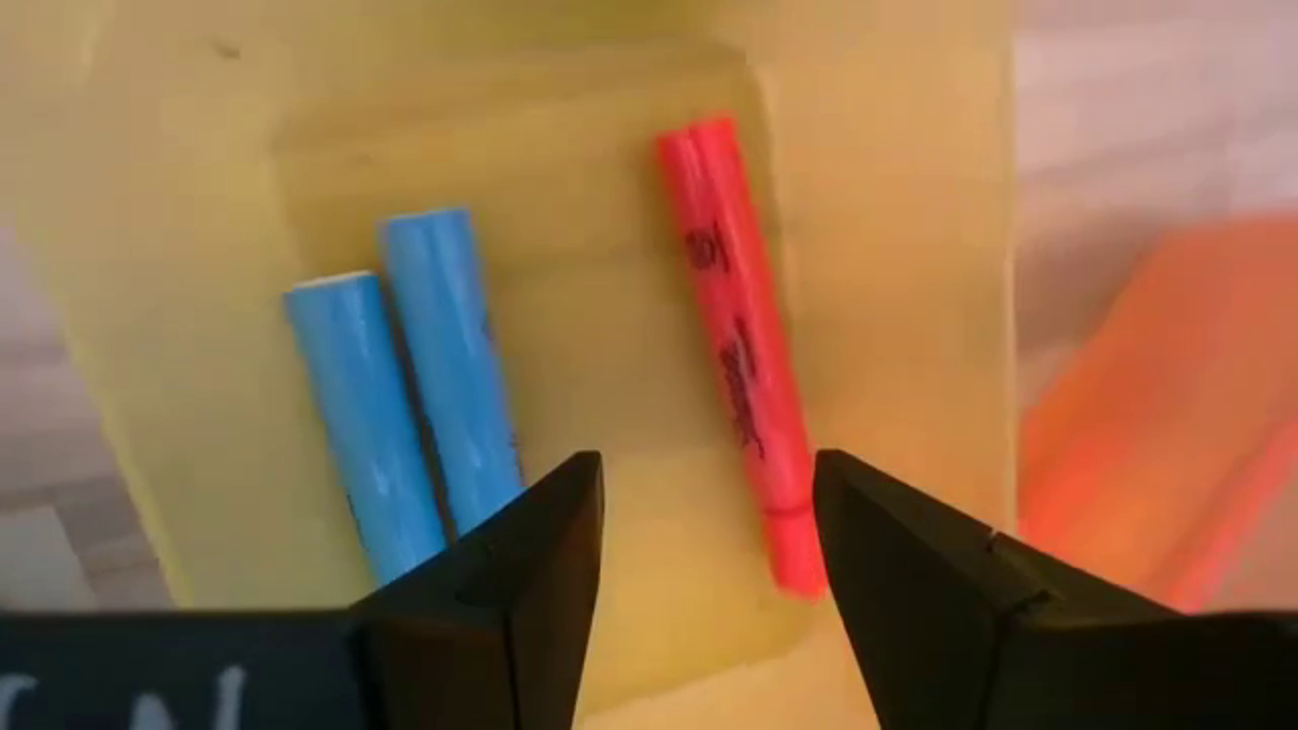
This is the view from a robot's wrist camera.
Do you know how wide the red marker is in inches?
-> 0.6 inches
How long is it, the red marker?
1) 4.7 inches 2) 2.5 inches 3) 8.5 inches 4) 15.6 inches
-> 1
